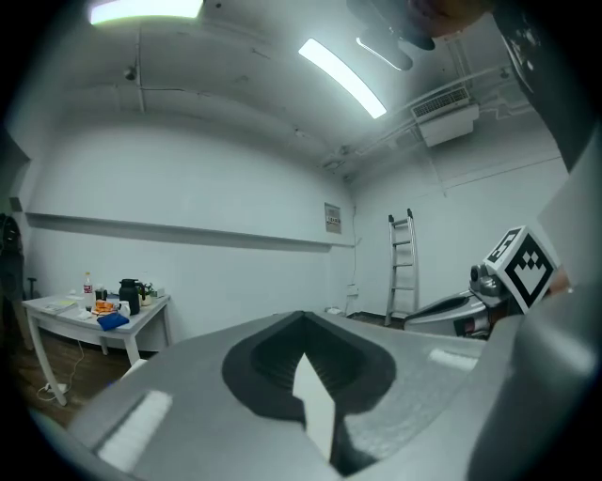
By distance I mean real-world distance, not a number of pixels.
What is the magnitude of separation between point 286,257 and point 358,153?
2.04 meters

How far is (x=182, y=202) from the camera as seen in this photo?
1288 mm

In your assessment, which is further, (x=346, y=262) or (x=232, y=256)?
(x=346, y=262)

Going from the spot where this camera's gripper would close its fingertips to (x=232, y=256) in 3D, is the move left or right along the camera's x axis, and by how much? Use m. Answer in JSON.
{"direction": "left", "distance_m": 0.830}

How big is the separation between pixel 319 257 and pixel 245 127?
232.5cm

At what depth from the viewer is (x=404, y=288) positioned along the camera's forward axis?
179.7 cm

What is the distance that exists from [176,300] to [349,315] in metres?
2.67

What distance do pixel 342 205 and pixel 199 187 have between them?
94.50 inches

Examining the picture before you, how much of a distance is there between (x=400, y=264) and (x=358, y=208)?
4.527ft

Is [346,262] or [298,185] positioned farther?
[346,262]

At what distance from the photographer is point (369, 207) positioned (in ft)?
8.33

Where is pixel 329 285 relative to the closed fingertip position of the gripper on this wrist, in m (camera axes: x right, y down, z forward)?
(0.461, 0.716, 2.218)

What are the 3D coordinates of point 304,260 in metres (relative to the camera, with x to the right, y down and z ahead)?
(0.034, 0.317, 2.150)

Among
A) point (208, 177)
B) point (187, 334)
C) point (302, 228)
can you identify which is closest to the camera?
point (187, 334)

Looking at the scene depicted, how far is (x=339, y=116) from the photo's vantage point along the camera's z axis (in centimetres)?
154.5

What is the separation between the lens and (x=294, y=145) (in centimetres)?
205.0

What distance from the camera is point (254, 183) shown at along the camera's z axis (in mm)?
1798

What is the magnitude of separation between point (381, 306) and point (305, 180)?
2.53 meters

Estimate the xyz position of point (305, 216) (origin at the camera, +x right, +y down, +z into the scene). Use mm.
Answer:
(48, -364, 2164)

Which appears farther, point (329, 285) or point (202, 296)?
point (329, 285)

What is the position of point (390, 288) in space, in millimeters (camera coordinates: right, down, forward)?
(1415, 782, 1985)

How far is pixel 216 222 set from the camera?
1.48m

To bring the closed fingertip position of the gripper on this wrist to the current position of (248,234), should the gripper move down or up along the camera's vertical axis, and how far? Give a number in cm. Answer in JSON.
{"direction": "up", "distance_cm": 12.3}

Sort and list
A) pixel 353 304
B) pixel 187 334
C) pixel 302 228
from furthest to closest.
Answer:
pixel 353 304
pixel 302 228
pixel 187 334

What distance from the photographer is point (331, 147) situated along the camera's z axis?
2.08 metres

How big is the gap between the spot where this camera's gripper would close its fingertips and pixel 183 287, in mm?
1721

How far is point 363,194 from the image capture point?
2660mm
